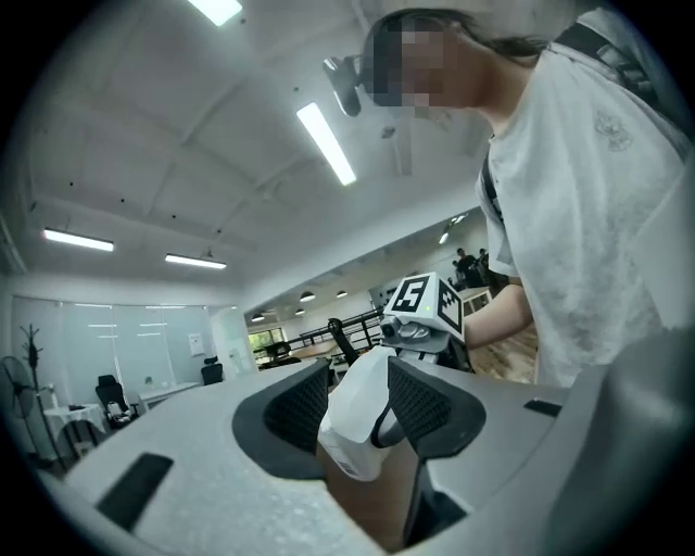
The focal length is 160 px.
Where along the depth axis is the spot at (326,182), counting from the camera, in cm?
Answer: approximately 307.6 centimetres
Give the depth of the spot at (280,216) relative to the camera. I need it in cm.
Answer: approximately 348.2 centimetres
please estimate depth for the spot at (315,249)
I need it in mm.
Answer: approximately 3703 millimetres
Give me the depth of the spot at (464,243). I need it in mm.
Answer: approximately 4587 millimetres
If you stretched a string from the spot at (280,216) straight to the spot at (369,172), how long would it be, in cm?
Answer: approximately 222.2 centimetres
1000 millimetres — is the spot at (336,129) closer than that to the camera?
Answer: no
